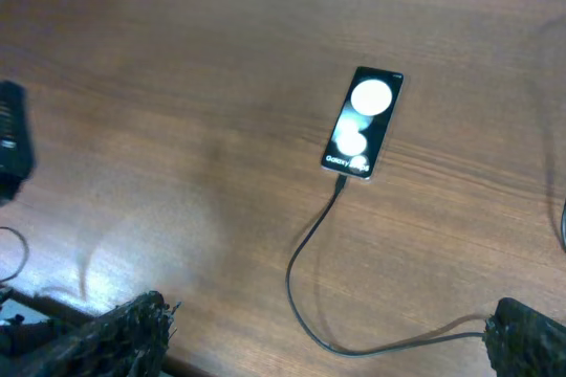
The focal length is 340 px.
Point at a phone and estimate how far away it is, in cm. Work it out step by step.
Pixel: (362, 124)
Edge pixels: (340, 113), (387, 129)
Size in the image = √((387 - 340)² + (129 - 113)²) = 50 px
Real size ≈ 7.0 cm
Distance from the camera = focal length · real size / size in the image = 340 · 7.0 / 50 = 47.6 cm
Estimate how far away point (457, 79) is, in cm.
47.7
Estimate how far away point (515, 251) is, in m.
0.392
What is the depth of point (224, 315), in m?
0.421
